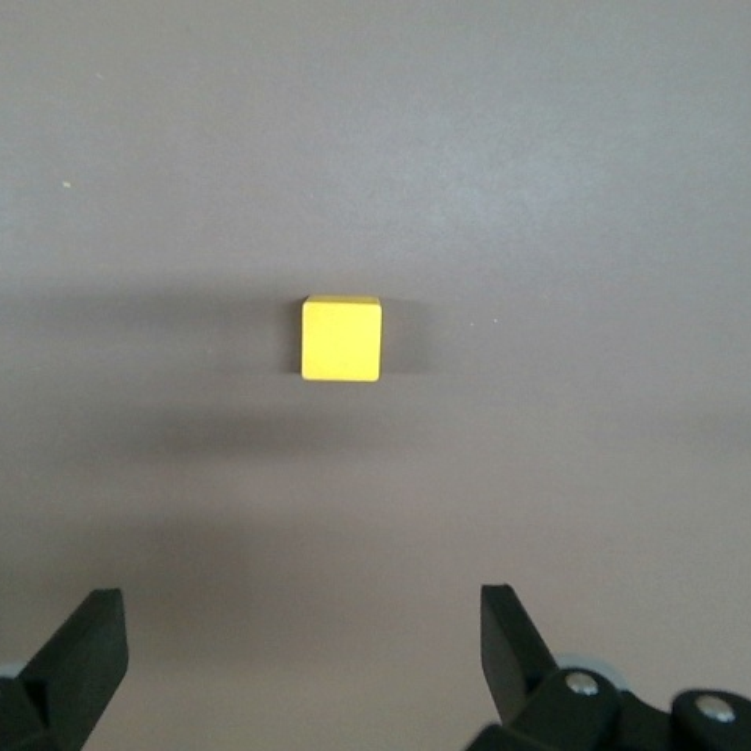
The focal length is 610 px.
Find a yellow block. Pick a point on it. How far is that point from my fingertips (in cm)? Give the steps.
Where the fingertips would meet: at (303, 598), depth ~ 16.4 cm
Yellow block: at (341, 327), depth ~ 39.1 cm
Ahead = object depth - fingertip depth = 39.1 - 16.4 = 22.7 cm
Right of the fingertips ~ 1.0 cm
Down from the fingertips ~ -9.2 cm
Straight-line distance = sqrt(ahead**2 + right**2 + down**2) = sqrt(22.7**2 + 1.0**2 + (-9.2)**2) = 24.5 cm
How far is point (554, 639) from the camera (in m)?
0.484
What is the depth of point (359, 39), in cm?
39.0
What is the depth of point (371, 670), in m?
0.496
